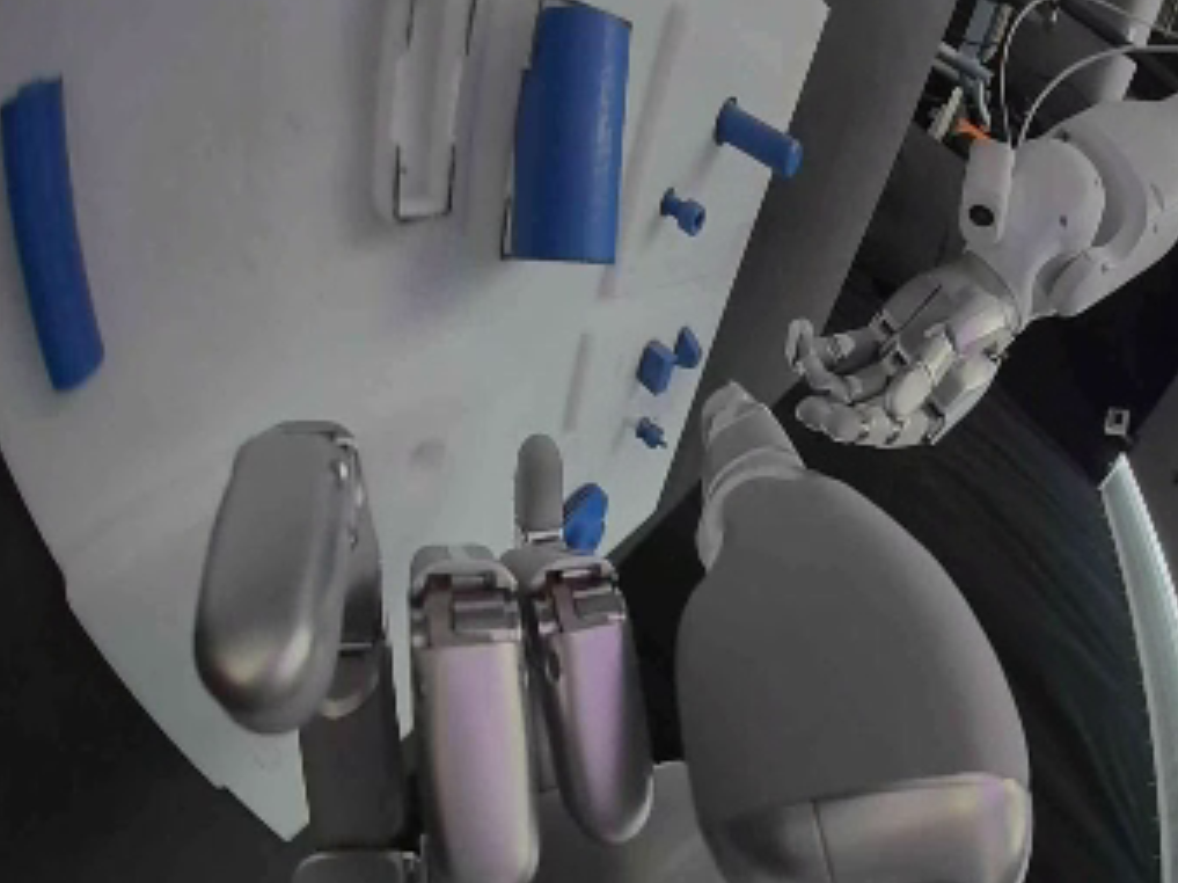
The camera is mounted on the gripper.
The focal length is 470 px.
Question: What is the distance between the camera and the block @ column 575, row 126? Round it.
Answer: ~11 centimeters

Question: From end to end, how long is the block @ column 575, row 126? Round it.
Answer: ~6 centimeters

